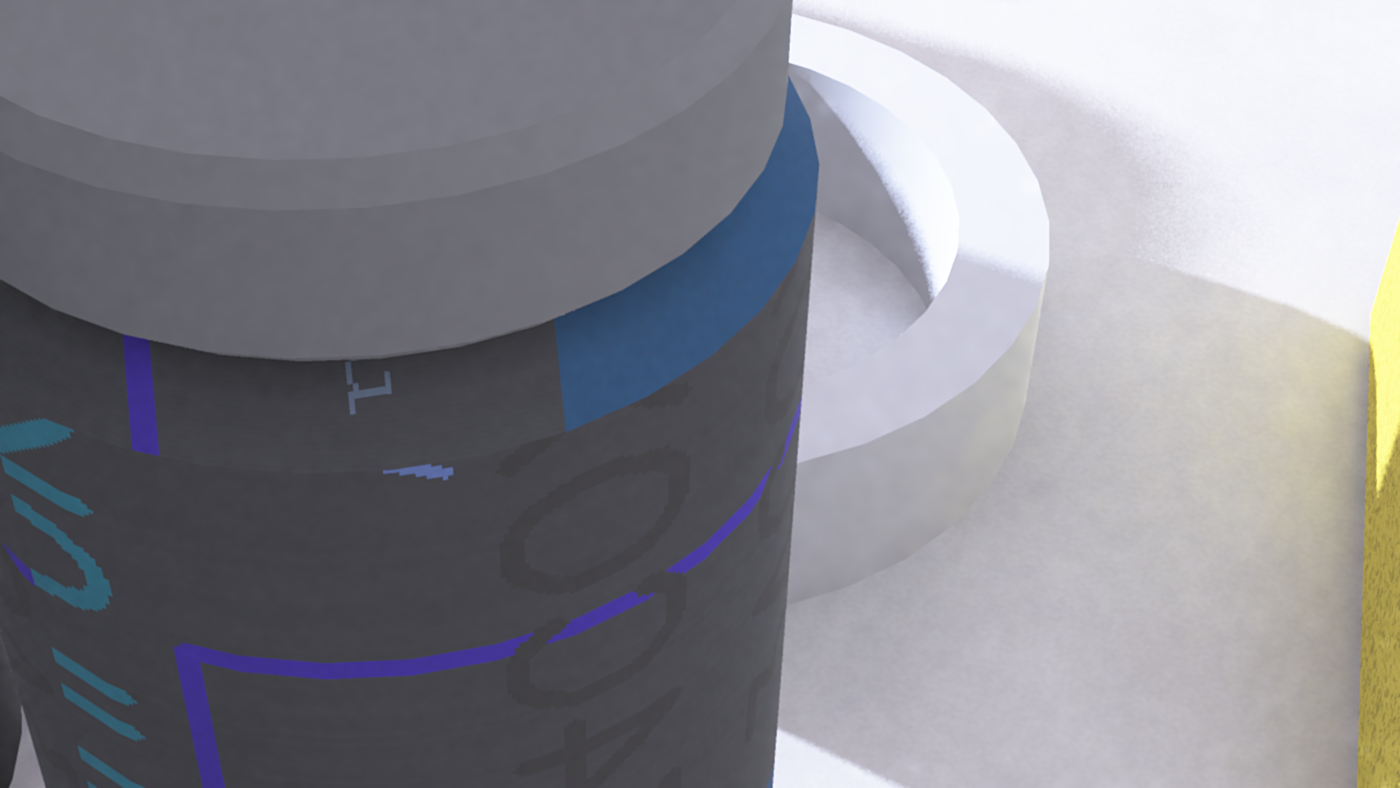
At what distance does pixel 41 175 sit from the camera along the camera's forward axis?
125mm

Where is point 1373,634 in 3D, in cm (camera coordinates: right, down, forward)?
(7.7, 2.8, 25.3)

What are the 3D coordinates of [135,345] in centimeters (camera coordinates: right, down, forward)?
(-3.5, -0.3, 13.4)

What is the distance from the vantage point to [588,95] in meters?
0.128

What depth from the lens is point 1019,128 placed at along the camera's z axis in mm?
340

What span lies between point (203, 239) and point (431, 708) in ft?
0.131

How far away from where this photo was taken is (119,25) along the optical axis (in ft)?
0.433

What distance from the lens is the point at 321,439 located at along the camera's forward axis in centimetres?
13.3

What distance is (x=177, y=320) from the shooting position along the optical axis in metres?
0.129

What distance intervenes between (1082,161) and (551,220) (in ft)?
0.716

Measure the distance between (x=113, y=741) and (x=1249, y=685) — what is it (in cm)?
14.7

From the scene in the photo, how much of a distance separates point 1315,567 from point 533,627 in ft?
0.504

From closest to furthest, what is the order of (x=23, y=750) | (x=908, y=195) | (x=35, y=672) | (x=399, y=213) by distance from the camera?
(x=399, y=213), (x=35, y=672), (x=23, y=750), (x=908, y=195)

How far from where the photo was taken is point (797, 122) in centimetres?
15.9

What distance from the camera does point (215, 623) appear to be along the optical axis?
0.469ft

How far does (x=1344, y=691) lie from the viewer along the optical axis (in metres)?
0.258

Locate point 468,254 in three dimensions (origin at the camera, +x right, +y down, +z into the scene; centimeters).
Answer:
(-1.3, -0.8, 12.7)

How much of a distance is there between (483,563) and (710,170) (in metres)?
0.029

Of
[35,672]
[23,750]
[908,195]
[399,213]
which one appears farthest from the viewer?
[908,195]

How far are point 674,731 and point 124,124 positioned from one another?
65 millimetres

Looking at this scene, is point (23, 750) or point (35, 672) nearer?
point (35, 672)

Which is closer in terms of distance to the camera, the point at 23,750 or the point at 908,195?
the point at 23,750

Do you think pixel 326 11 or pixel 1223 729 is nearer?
pixel 326 11
